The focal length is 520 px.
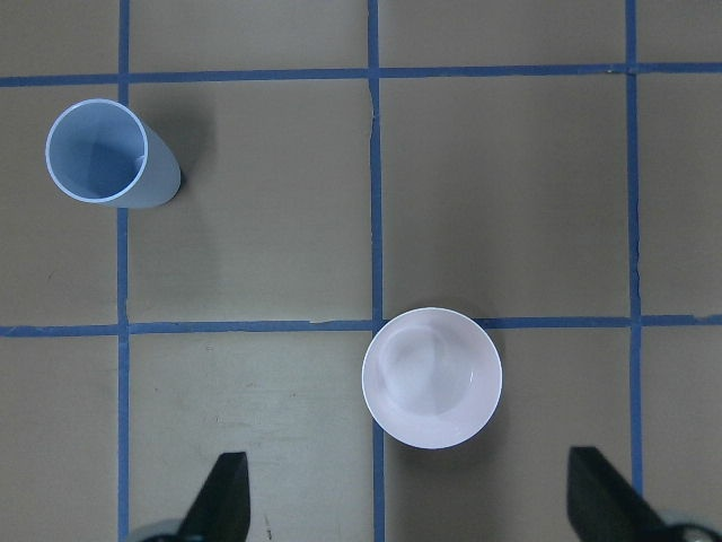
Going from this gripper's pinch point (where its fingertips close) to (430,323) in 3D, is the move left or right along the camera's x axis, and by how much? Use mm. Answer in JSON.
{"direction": "right", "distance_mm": 48}

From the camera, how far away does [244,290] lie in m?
0.495

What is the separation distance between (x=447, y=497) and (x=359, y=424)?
106mm

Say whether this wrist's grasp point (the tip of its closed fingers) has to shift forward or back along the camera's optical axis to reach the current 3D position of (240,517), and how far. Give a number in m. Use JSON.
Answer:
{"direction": "back", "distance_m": 0.023}

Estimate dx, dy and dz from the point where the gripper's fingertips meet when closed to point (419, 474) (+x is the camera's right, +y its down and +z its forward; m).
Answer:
(0.039, 0.131, 0.329)

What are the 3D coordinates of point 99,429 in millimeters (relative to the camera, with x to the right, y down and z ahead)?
(-250, 148, 494)

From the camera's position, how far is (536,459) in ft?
1.600

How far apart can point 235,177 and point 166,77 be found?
118mm

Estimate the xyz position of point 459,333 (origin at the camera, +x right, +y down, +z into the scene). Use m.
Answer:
(0.086, 0.054, 0.471)

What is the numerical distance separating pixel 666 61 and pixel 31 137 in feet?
2.002

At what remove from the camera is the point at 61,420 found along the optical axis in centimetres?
49.5

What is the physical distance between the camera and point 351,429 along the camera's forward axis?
49.1cm

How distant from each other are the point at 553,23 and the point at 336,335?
0.360 meters

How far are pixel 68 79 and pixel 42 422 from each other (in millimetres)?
329

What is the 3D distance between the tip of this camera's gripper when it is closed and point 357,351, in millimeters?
333

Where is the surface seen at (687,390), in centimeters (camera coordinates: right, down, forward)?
(30.2, 10.9, 48.7)

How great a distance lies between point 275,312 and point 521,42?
1.132 ft

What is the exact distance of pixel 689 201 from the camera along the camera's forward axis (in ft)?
1.607

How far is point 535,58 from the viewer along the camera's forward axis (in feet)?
1.621

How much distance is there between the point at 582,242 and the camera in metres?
0.491

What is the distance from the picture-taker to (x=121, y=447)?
494 mm

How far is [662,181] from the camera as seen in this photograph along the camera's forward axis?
49.0cm
